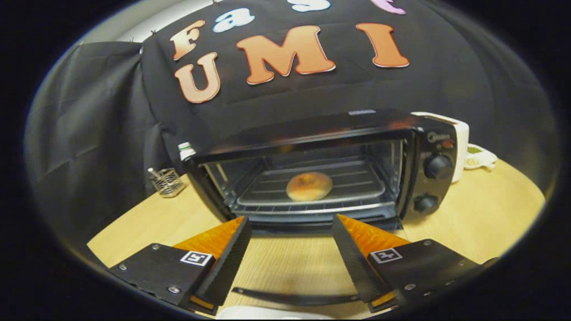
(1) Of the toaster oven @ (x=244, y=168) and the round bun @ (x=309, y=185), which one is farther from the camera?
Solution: I think the toaster oven.
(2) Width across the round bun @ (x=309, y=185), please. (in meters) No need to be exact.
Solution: Looks like 0.07 m.
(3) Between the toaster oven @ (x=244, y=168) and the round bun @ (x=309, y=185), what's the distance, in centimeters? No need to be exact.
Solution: My estimate is 14 cm.
